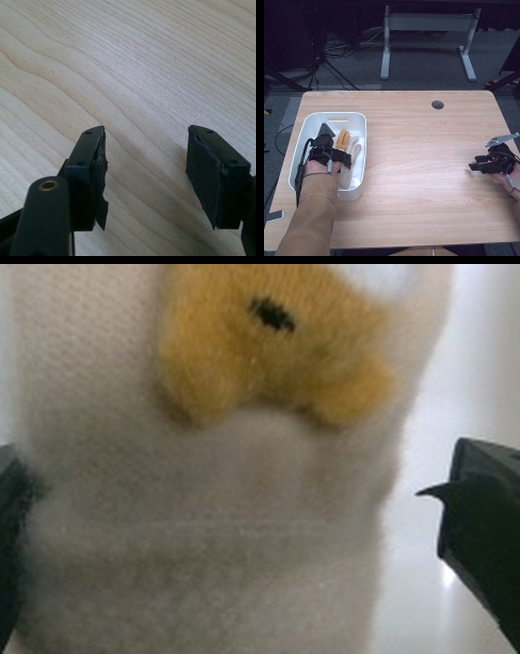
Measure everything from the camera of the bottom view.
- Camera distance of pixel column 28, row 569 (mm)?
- Around 80 mm
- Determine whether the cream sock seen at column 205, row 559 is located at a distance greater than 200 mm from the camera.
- Nope
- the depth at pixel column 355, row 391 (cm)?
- Around 8.2 cm
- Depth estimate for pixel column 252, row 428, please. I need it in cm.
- Around 7.9 cm
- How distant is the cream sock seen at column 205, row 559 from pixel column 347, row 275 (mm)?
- Around 49 mm
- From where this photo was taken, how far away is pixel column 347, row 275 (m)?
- Around 0.087 m
